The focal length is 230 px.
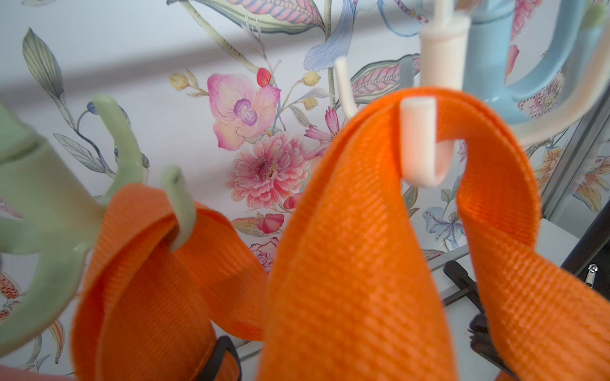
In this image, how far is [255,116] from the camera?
0.286 meters

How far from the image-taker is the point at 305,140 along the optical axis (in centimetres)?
32.4

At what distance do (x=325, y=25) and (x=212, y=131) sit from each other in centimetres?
17.4

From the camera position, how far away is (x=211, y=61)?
24.5 cm

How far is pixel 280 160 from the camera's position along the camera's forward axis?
1.072 ft

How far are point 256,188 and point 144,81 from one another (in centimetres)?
16.9

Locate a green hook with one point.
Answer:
(178, 206)

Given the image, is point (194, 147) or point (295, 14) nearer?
point (295, 14)

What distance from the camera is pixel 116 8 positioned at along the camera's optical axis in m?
0.206

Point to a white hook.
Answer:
(418, 145)

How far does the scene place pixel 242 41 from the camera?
0.244 meters

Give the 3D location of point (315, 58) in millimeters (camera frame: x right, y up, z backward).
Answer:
(13, 148, -275)

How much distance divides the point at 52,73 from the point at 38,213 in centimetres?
23.7

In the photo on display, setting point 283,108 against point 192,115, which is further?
point 283,108

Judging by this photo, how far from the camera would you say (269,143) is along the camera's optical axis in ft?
1.014

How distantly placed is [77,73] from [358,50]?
0.957 ft

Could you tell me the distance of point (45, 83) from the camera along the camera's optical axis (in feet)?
0.709

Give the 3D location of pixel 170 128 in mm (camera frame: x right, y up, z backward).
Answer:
(-150, 65, -265)

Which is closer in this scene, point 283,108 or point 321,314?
point 321,314
